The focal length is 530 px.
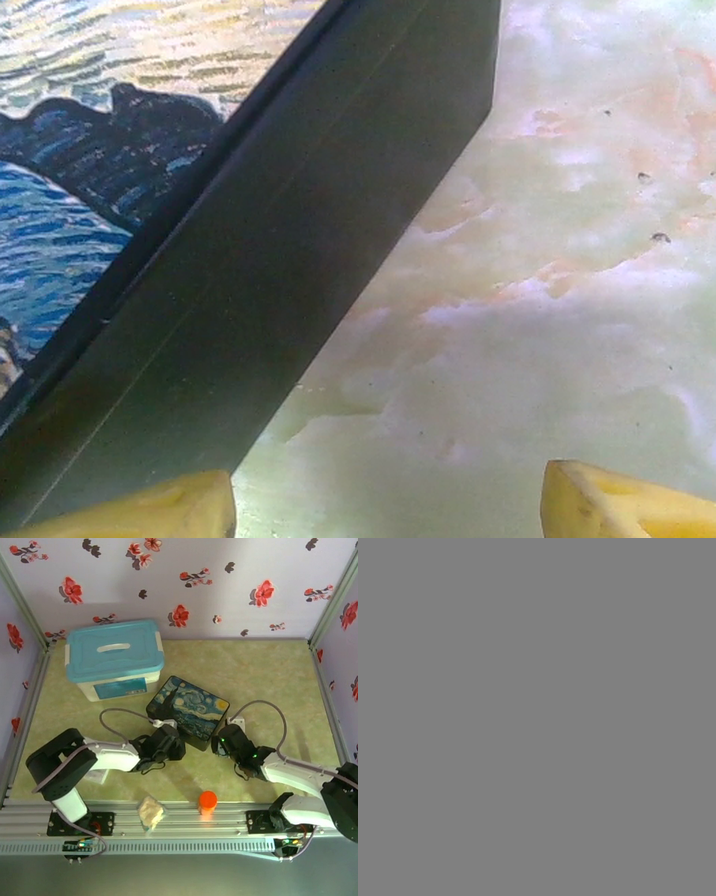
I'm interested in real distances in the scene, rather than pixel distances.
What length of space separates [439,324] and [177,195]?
0.286ft

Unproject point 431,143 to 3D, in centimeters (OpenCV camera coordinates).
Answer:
(1.9, -3.3, 14.0)

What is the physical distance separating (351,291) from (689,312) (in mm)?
88

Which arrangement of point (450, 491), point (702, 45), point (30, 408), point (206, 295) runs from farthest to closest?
1. point (702, 45)
2. point (450, 491)
3. point (206, 295)
4. point (30, 408)

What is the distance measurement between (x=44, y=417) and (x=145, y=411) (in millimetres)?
22

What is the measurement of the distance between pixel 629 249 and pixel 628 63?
6.1 cm

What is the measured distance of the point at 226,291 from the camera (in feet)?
0.315

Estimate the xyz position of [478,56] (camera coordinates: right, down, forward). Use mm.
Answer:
(31, -54, 136)

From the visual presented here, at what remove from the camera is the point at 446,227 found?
0.505 ft

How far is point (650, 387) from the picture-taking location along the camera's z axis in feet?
0.422

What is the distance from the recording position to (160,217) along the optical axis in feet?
0.249

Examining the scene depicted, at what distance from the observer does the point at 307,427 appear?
14.2cm

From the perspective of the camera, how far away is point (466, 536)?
126mm

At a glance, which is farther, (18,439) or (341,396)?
(341,396)

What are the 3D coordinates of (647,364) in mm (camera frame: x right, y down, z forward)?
(73, 24, 131)

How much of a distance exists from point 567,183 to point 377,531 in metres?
0.108

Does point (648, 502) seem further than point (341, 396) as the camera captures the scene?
No

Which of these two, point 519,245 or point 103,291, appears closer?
point 103,291

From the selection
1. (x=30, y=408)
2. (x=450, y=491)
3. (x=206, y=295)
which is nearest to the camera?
(x=30, y=408)

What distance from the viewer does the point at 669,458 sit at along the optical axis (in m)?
0.123

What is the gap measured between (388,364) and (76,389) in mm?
84

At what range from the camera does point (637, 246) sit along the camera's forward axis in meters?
0.141

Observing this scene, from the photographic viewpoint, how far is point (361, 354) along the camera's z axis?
146 millimetres
